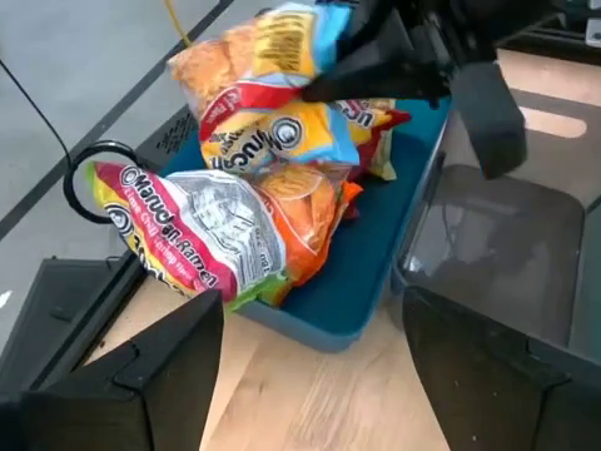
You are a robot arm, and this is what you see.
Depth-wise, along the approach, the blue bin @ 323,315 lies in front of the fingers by 167 millimeters.
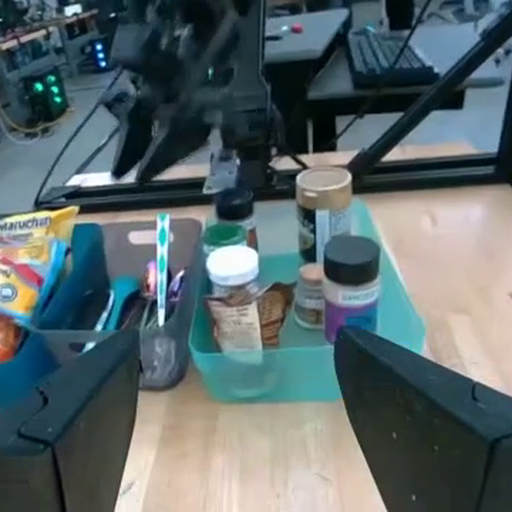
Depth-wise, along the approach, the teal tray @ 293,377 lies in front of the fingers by 218 millimeters.
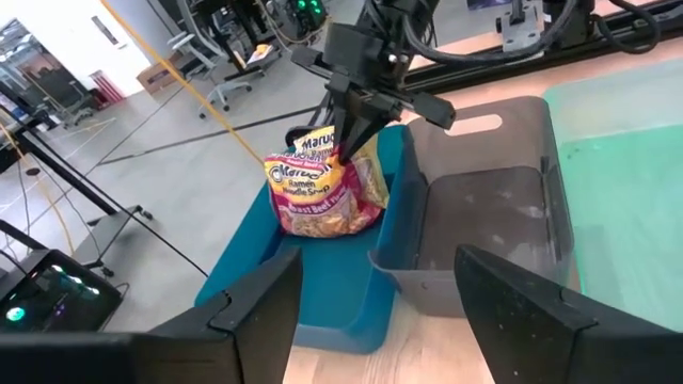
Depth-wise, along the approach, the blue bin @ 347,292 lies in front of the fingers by 201 millimeters.
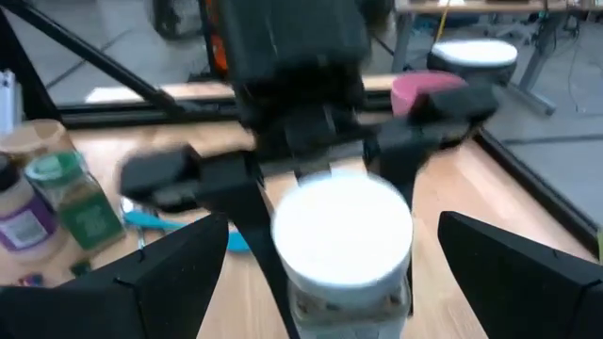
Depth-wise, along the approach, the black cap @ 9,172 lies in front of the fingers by 166 millimeters.
